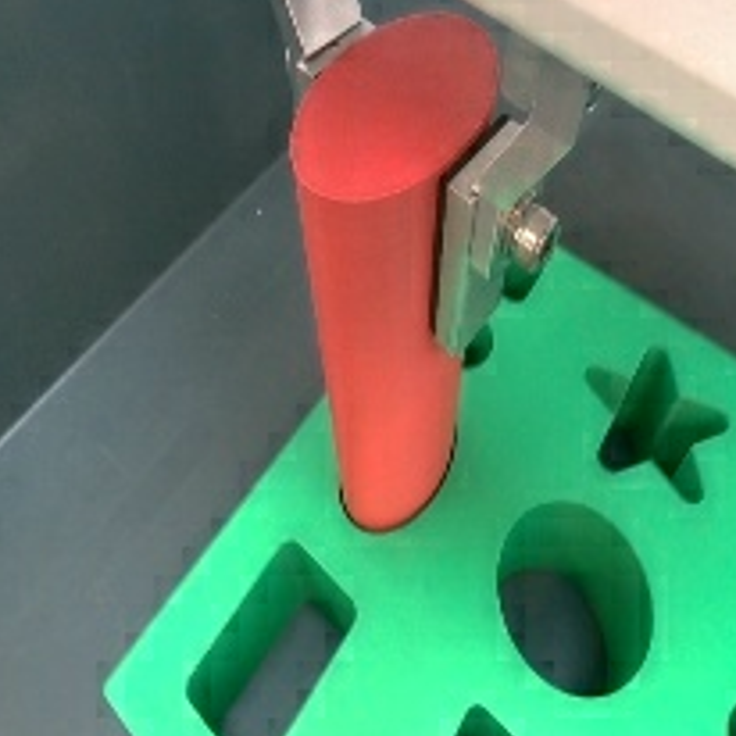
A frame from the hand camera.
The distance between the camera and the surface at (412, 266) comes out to 0.12 m.
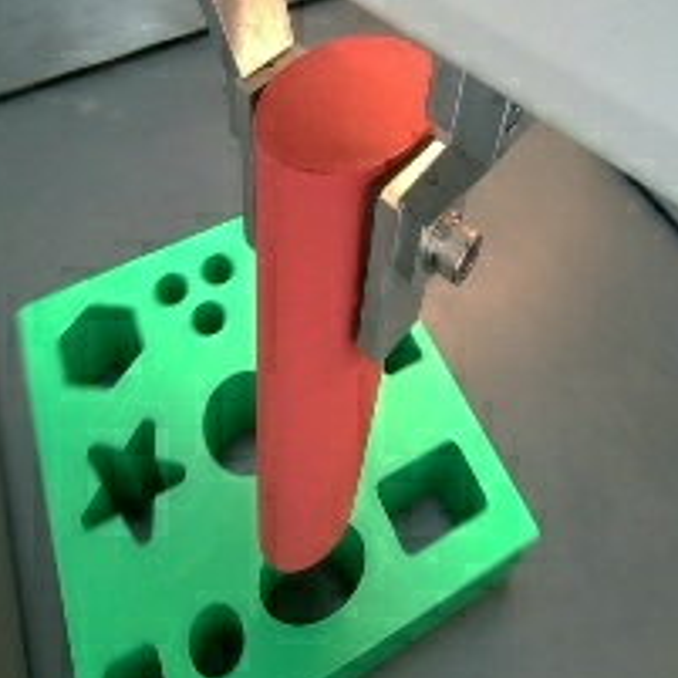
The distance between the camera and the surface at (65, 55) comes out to 0.53 m.
